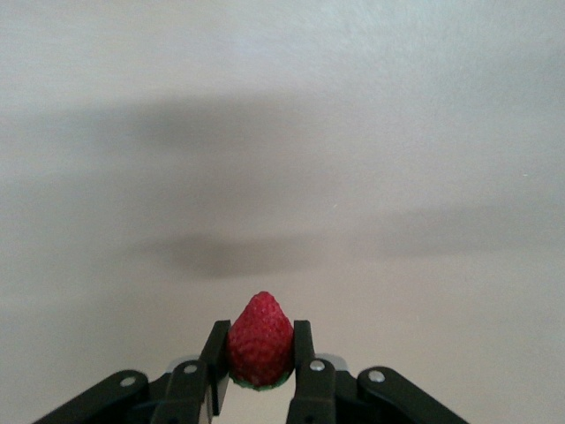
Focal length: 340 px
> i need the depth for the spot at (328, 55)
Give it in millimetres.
204 mm
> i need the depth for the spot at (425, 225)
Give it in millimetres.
250 mm
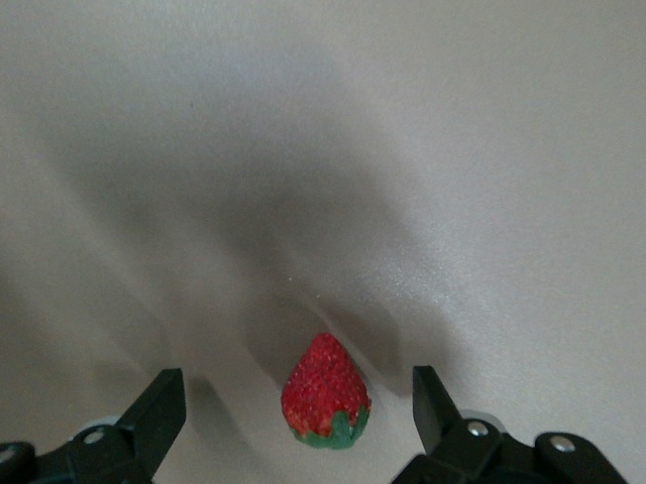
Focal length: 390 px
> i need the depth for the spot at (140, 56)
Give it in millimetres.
143 mm
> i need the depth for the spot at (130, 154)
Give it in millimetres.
146 mm
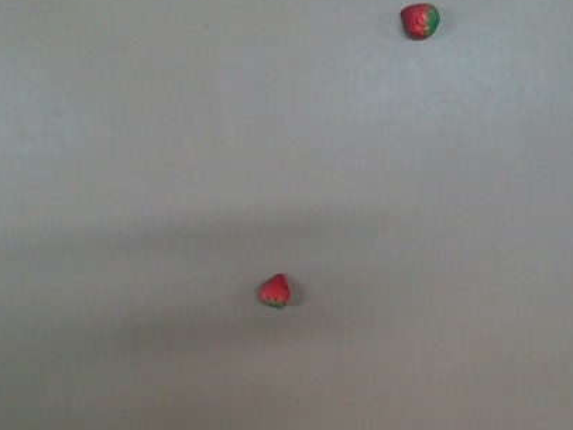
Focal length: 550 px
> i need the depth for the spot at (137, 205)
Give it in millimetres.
618 mm
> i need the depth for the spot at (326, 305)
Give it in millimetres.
609 mm
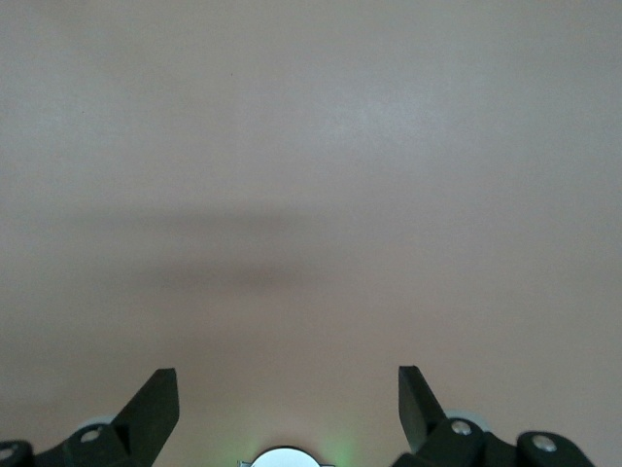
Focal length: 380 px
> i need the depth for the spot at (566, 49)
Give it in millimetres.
570 mm
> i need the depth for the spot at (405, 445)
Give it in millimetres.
724 mm
